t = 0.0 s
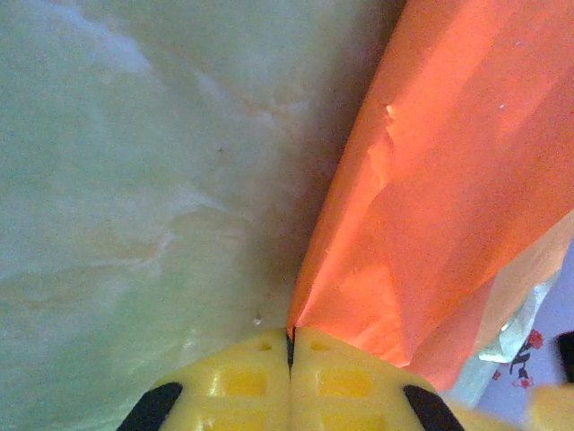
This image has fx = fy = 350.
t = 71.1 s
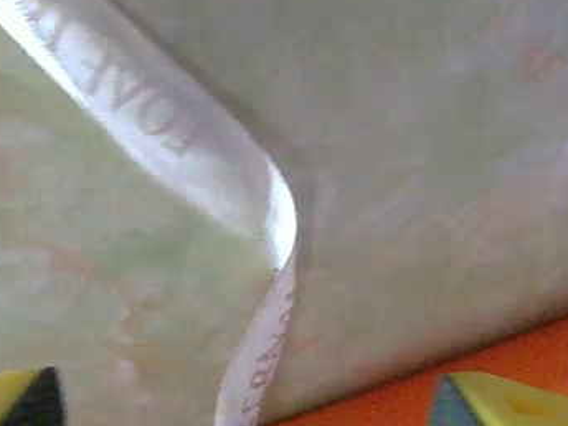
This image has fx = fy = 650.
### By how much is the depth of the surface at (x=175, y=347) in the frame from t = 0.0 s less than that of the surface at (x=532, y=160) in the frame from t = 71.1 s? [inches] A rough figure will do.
4 inches

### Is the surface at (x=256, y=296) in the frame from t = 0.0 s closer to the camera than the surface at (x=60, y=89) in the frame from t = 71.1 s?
yes

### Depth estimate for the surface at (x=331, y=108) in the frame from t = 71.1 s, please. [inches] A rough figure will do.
6 inches

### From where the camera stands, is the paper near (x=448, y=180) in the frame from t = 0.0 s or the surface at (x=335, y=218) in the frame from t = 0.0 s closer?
the surface at (x=335, y=218) in the frame from t = 0.0 s

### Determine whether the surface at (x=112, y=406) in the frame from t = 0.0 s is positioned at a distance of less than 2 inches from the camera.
no

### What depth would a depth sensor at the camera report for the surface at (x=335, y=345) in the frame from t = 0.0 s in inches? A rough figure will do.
3 inches

